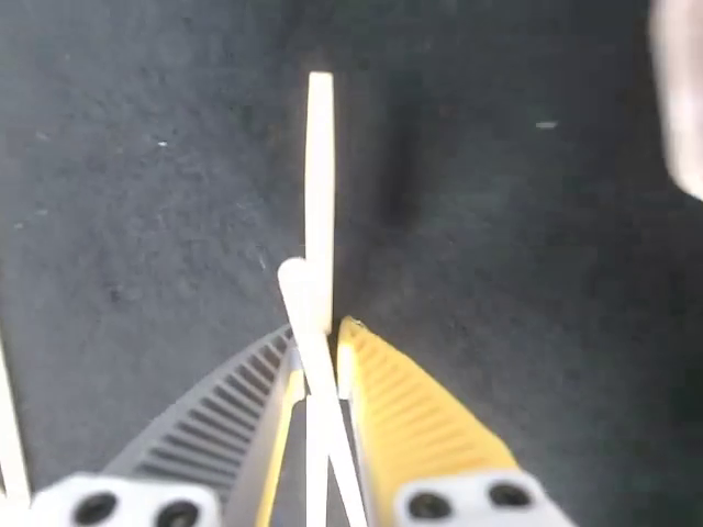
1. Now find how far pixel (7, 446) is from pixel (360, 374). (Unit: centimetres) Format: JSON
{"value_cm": 13.7}
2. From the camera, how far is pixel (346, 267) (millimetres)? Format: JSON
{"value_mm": 146}
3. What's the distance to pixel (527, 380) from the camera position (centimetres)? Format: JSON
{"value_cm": 17.7}
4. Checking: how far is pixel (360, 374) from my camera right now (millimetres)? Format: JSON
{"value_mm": 115}
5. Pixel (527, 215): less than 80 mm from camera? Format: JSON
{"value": false}
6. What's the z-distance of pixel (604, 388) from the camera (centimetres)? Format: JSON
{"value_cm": 18.1}
